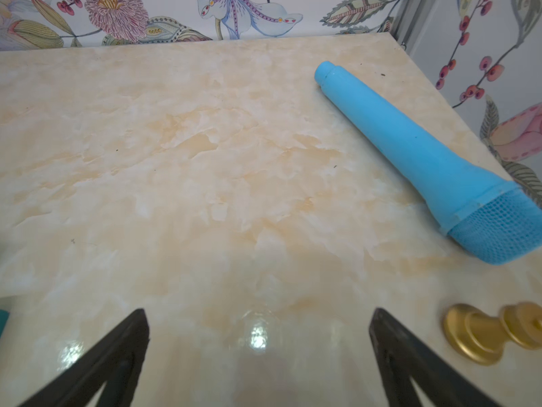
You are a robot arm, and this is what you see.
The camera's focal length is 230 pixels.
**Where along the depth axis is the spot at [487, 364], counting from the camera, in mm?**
140 mm.

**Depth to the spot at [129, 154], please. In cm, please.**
22 cm.

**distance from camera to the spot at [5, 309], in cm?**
14 cm.

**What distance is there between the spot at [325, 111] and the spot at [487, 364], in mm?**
231 mm.

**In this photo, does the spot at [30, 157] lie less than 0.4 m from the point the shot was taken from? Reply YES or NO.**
YES.

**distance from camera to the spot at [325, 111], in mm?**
265 mm.

